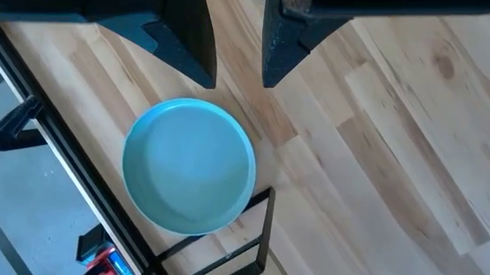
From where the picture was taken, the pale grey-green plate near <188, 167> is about 40.1 centimetres away.
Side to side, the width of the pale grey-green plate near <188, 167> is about 18.7 centimetres.
